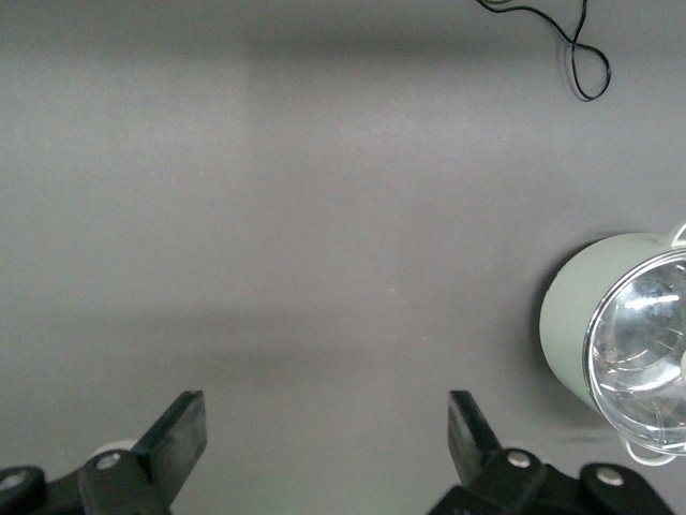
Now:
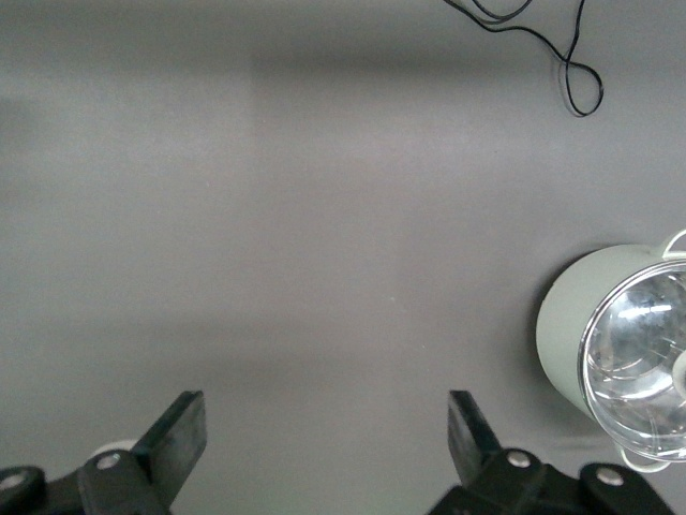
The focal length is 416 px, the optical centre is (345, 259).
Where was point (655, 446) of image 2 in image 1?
[661, 439]
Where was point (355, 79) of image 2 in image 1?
[353, 63]
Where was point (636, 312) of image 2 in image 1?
[643, 302]
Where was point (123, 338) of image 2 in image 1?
[117, 331]
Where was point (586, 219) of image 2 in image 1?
[592, 207]
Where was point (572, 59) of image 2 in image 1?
[579, 41]
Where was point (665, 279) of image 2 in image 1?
[673, 268]
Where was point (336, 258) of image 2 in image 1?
[334, 248]
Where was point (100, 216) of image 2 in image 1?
[91, 206]
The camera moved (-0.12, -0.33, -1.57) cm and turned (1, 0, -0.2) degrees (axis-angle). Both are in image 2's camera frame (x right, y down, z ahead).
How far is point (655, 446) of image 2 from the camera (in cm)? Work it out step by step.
Same point in image 1: (661, 439)
Lens distortion: small
Without the rotation = (661, 439) rotated by (-1, 0, 0.2) degrees = (663, 449)
Shift in x = 663 - 655 = 8 px, too small to triangulate
Depth: about 51.3 cm
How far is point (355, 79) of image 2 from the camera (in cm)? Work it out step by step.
Same point in image 1: (353, 63)
Lens distortion: small
Without the rotation = (353, 63) rotated by (-1, 0, 0.2) degrees = (354, 72)
Shift in y = 72 - 79 = -7 px, too small to triangulate
Depth: about 56.0 cm
